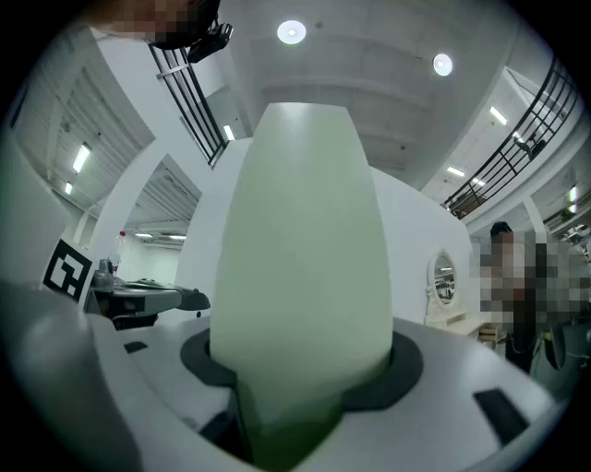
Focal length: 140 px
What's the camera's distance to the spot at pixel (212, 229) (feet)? 4.9
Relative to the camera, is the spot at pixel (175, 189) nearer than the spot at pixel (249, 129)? Yes.
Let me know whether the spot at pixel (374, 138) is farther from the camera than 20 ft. No.
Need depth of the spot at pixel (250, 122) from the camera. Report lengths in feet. 9.7
